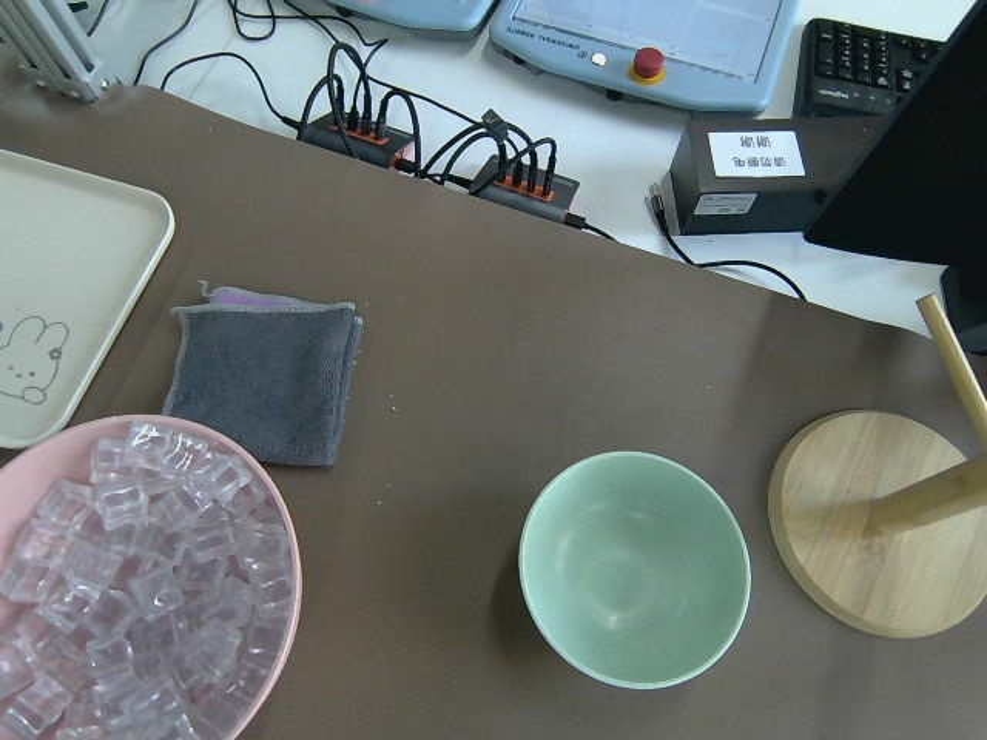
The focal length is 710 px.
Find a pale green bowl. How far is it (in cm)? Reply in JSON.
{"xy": [636, 566], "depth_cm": 45.7}
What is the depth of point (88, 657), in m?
0.402
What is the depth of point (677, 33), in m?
0.746
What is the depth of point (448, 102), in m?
0.747
